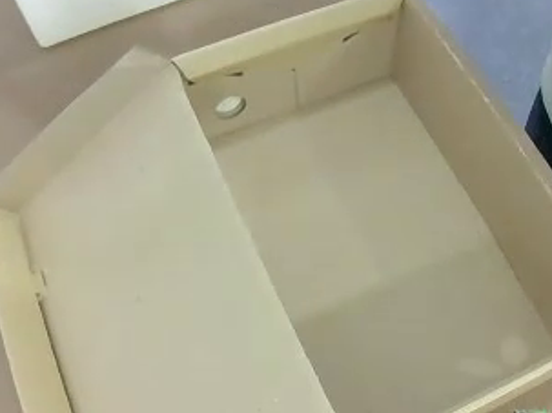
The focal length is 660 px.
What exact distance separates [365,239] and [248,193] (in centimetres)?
11.0

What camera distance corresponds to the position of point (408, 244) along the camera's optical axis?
0.554m

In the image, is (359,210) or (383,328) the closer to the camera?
(383,328)

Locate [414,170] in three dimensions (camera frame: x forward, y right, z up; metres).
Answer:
(0.587, 0.125, 0.033)

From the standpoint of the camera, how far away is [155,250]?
0.468 metres

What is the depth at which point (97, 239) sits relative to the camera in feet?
1.656

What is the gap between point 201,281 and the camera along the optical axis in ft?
1.442

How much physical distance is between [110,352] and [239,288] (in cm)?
12.7

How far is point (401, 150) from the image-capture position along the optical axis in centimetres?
59.7

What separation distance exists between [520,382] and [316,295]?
201 millimetres

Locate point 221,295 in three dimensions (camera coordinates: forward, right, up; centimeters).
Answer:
(42.9, -3.6, -5.8)

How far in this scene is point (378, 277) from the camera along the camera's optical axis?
541mm

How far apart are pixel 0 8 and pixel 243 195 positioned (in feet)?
1.304

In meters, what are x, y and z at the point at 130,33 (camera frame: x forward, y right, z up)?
(0.682, -0.156, 0.187)

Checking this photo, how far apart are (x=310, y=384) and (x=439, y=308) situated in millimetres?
185

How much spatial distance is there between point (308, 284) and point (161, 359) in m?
0.149

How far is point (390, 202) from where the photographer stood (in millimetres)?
572

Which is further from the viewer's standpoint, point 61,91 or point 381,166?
point 61,91

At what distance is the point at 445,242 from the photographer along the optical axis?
0.553m

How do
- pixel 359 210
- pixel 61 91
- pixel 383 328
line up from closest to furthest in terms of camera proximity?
pixel 383 328
pixel 359 210
pixel 61 91

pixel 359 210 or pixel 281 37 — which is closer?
pixel 281 37

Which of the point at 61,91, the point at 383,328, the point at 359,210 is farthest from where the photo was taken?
the point at 61,91

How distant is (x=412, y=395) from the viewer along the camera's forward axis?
494 mm
